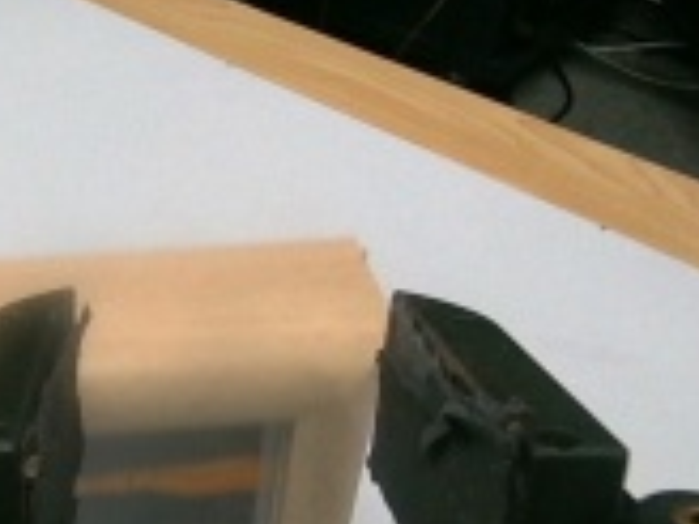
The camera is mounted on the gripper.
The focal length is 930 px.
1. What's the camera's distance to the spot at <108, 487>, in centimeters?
15.8 cm
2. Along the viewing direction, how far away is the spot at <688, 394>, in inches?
12.9 in
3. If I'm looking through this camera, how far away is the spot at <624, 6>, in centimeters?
203.3 cm
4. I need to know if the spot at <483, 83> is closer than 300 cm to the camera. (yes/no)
Yes
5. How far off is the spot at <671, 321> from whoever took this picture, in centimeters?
35.7 cm
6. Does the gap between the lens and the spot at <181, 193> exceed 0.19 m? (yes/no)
Yes
